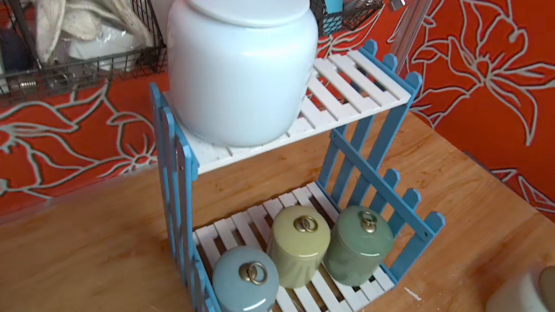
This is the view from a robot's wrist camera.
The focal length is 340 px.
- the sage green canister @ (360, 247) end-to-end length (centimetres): 10.9
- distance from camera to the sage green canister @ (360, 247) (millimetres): 458
